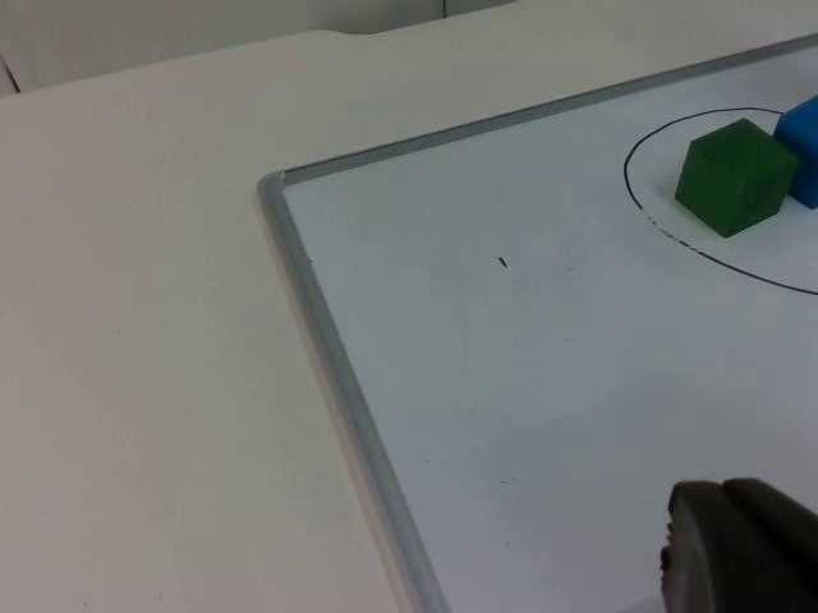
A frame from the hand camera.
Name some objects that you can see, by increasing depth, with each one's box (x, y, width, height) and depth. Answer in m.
- whiteboard: [265, 46, 553, 567]; 0.480 m
- green cube: [675, 119, 124, 119]; 0.498 m

